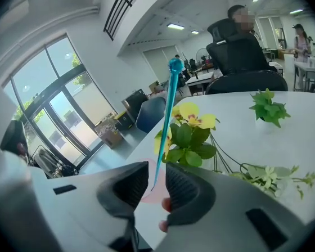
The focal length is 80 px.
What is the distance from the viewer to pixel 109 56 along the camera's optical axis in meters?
2.17

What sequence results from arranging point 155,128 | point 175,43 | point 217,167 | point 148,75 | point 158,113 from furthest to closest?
point 175,43 → point 148,75 → point 158,113 → point 155,128 → point 217,167

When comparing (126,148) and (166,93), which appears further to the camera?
(166,93)

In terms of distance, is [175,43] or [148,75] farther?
[175,43]

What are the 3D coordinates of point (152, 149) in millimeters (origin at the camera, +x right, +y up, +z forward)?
(-18, -91, 319)

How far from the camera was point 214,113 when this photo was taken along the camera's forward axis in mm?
287

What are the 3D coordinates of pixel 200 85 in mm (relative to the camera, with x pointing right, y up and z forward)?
(975, 925, 1698)

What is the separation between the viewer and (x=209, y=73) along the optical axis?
1471 mm

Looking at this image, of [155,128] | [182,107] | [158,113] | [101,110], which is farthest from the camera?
[101,110]

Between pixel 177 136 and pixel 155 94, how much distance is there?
2891 millimetres

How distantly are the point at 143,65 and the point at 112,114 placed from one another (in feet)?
7.77

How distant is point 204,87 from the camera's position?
5.515 ft

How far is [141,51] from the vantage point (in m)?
2.86

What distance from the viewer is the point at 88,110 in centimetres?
233.9

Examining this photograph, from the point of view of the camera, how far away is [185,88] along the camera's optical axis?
3.56 metres

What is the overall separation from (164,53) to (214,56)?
4.37 metres

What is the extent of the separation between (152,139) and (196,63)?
585.6cm

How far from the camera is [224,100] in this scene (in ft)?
0.99

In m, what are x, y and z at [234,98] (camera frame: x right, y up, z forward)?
(0.322, 0.110, 0.272)

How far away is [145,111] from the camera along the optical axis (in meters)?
0.72

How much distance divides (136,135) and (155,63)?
335.9 cm

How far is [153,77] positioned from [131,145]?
9.809 ft

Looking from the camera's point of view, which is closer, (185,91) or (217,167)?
(217,167)
